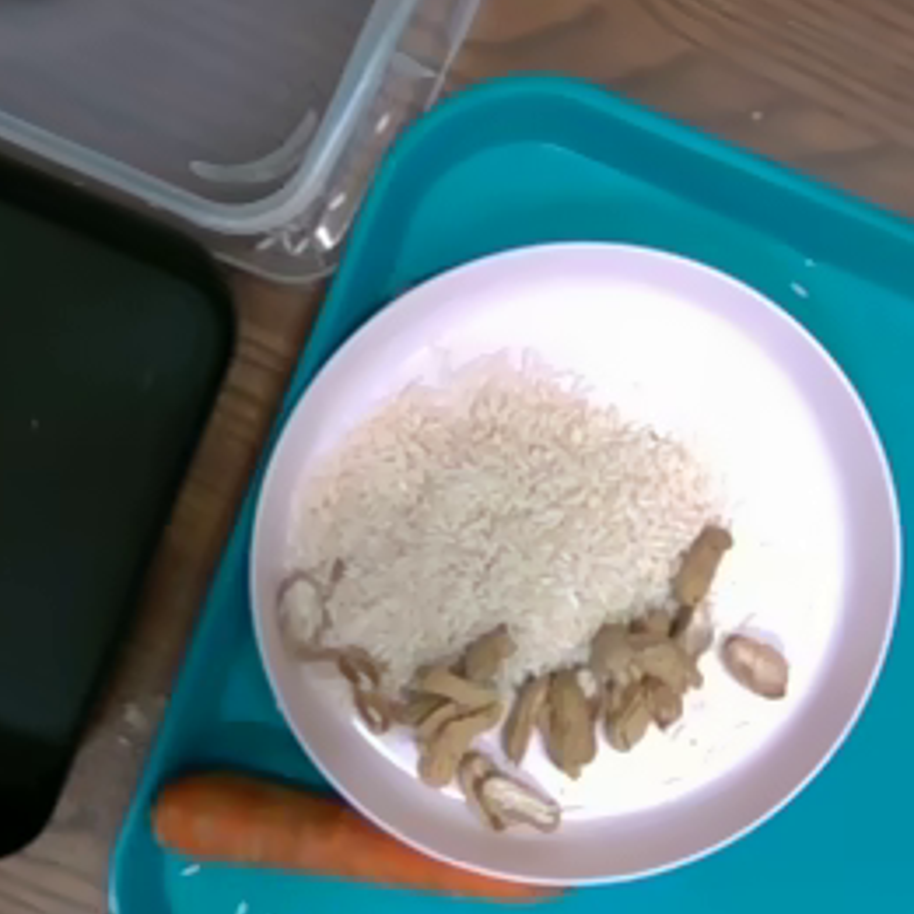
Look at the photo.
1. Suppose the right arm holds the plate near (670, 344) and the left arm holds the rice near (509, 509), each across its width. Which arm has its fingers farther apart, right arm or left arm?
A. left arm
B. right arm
B
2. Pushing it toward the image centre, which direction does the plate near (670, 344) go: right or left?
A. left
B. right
A
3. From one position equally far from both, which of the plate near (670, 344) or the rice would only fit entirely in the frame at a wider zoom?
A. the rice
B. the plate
B
